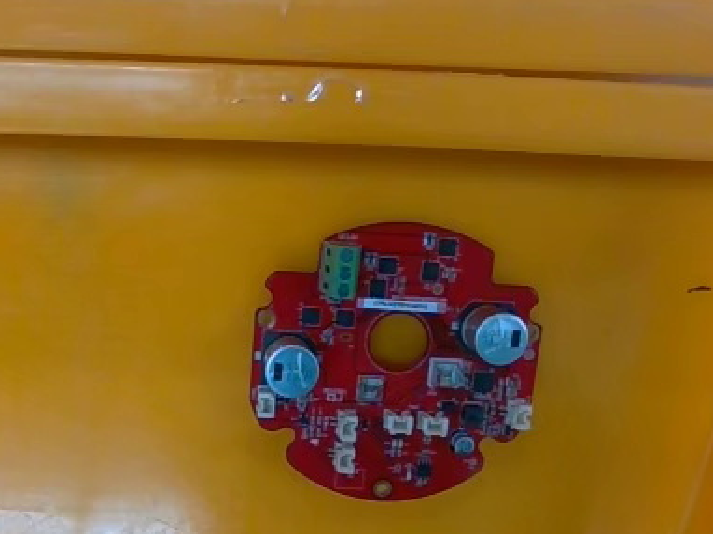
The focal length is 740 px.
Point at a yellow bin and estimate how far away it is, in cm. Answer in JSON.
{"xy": [71, 103], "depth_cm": 15.0}
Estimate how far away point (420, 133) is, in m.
0.153
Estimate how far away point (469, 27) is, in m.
0.145
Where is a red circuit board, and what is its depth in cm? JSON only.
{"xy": [361, 428], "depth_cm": 23.7}
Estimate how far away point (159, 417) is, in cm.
24.9
